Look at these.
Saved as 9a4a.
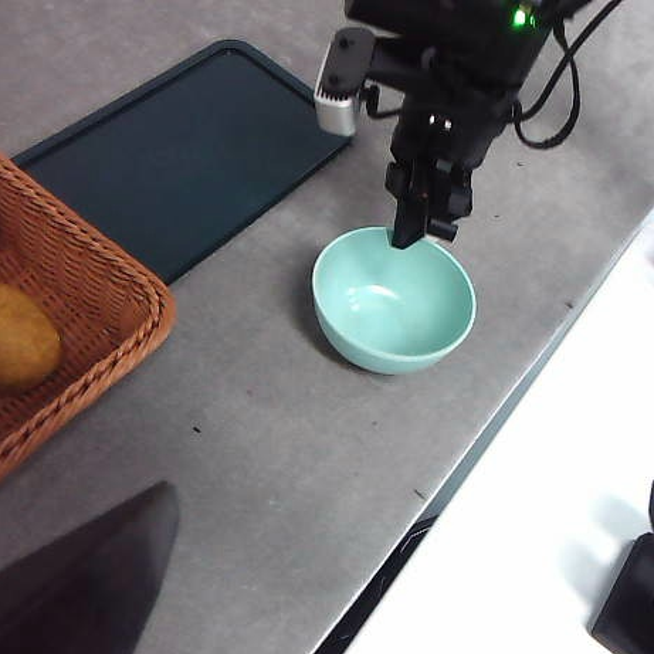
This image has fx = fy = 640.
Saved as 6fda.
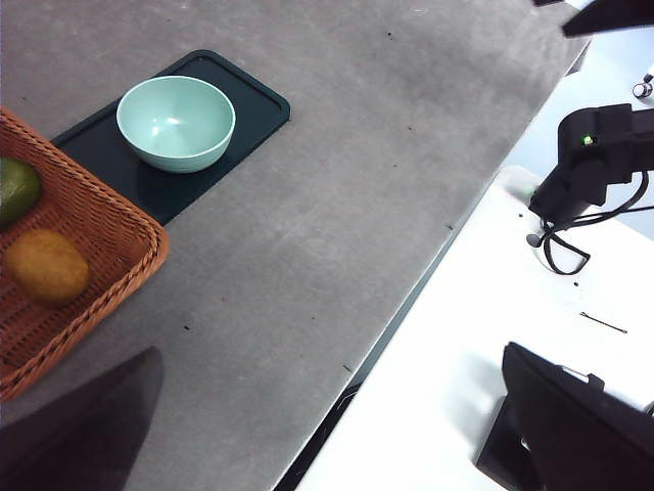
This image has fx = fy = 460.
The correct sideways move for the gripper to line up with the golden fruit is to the left.
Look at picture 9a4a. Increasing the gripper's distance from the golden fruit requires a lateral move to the right.
